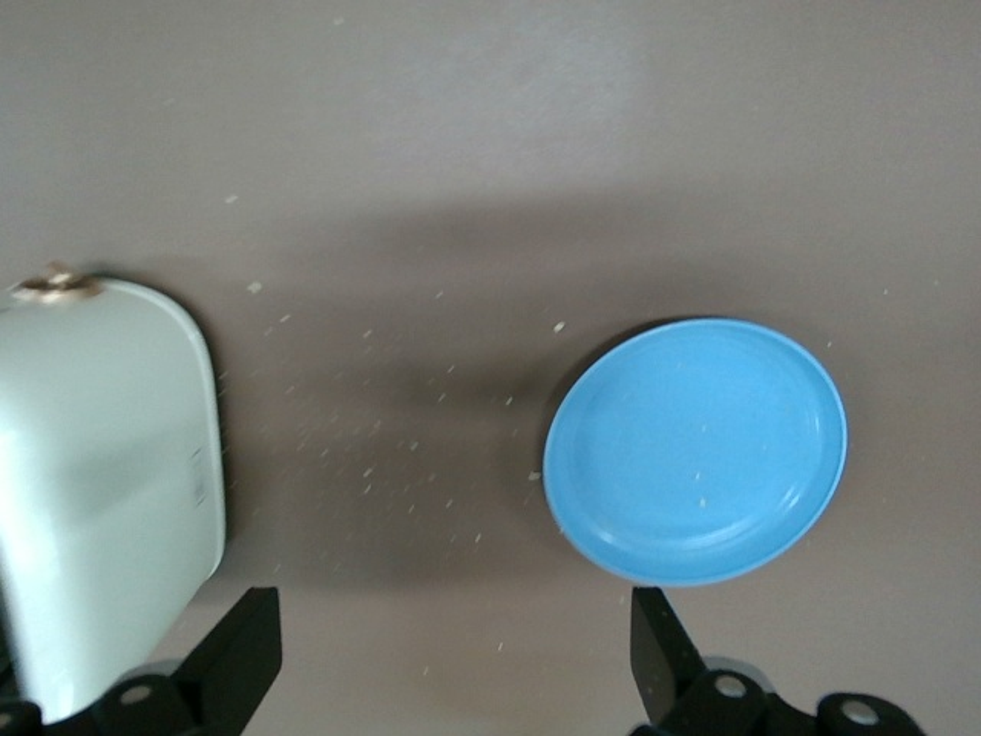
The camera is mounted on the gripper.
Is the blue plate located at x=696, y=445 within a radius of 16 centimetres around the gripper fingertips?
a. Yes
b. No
b.
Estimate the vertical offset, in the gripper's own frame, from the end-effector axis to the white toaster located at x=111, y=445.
up by 1.6 centimetres
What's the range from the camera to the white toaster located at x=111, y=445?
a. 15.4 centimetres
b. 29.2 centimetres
b.
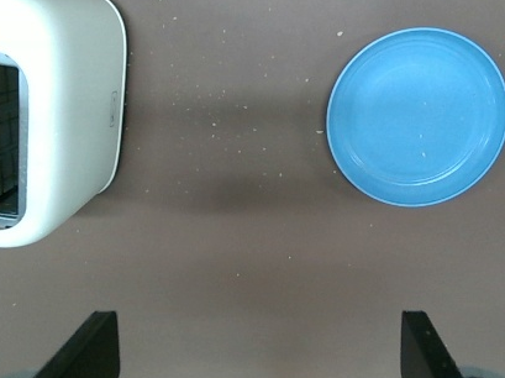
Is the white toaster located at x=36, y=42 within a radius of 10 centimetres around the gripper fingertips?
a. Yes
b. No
b.
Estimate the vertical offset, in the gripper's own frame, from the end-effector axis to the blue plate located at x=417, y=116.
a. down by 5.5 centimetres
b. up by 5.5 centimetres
b.
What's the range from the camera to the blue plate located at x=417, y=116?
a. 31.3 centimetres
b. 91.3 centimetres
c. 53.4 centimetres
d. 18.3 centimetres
c.
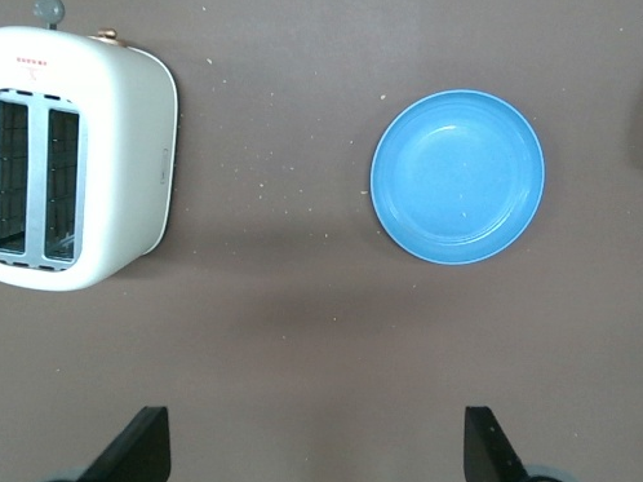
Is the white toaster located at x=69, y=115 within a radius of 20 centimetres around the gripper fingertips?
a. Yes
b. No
b.
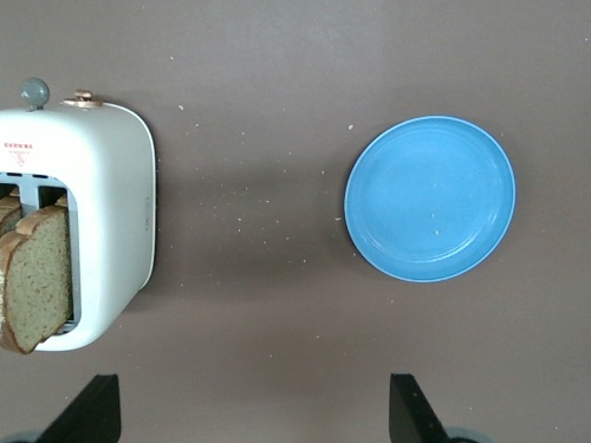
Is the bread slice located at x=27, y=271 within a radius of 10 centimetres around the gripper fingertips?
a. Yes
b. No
b.
